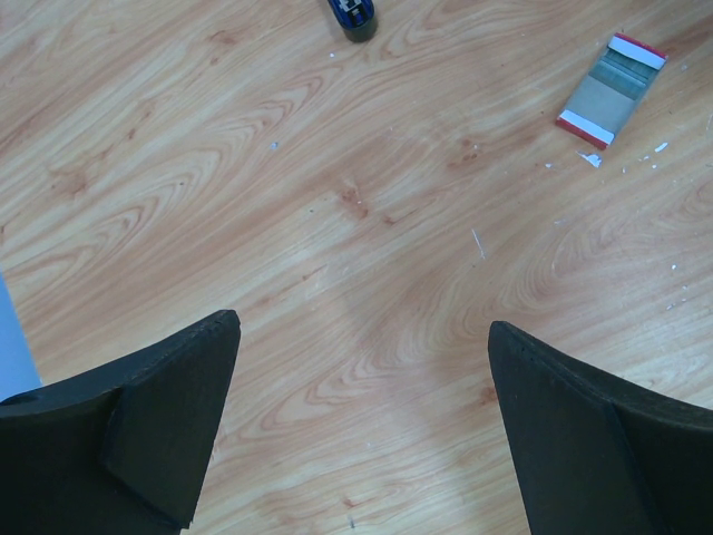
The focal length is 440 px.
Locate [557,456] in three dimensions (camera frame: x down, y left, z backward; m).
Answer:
(0.041, -0.043, -0.095)

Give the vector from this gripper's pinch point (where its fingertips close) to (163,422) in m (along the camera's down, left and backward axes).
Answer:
(0.015, 0.044, 0.053)

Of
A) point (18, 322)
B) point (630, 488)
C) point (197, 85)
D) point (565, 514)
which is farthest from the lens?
point (18, 322)

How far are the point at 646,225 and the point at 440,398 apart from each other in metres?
0.179

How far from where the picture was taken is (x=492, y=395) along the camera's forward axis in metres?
0.298

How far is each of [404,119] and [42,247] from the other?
13.44 inches

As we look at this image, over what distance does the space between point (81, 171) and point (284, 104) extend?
19.8 cm

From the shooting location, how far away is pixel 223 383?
13.6cm

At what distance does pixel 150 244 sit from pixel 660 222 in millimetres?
382

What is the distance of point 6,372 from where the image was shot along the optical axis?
0.379 metres

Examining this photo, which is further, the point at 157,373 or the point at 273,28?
the point at 273,28

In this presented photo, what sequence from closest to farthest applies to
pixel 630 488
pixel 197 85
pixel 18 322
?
1. pixel 630 488
2. pixel 197 85
3. pixel 18 322

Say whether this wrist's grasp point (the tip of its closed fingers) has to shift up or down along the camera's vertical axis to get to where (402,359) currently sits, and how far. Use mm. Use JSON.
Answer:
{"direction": "down", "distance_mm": 45}

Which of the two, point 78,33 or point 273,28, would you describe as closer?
point 273,28

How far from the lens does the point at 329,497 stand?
1.048 ft

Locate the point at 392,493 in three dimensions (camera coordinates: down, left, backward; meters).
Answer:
(0.158, -0.021, -0.309)

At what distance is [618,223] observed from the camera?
28.6cm

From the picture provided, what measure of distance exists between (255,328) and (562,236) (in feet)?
0.766

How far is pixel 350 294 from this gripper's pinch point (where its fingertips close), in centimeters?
17.5

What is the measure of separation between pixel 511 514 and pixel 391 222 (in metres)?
0.217

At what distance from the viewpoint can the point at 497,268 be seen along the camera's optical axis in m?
0.302

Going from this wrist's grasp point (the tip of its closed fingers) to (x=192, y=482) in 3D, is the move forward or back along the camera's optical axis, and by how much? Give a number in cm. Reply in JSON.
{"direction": "back", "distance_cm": 3.6}

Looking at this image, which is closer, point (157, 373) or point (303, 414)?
point (157, 373)

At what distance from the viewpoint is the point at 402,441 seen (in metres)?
0.310

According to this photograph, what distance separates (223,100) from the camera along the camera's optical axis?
35.8 centimetres

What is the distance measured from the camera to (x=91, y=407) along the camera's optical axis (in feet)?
0.235

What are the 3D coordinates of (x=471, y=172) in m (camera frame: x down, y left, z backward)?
(-0.071, -0.077, -0.310)
